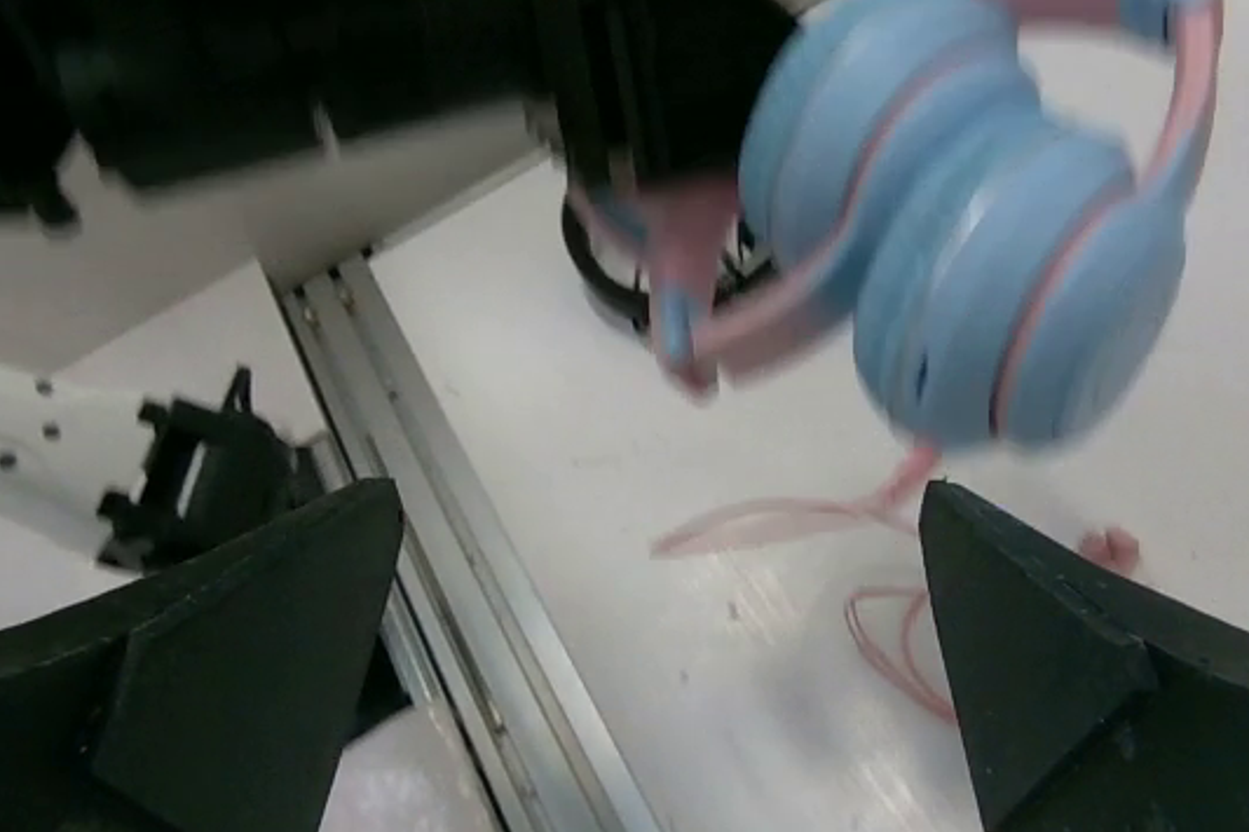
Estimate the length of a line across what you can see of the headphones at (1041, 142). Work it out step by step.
Real size ≈ 14.7 cm
Endpoints: (750, 373), (1219, 3)
Apparent size = √((1219 − 750)² + (373 − 3)²) = 597 px
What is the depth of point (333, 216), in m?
0.71
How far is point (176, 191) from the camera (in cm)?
23.6
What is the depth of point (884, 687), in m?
0.43
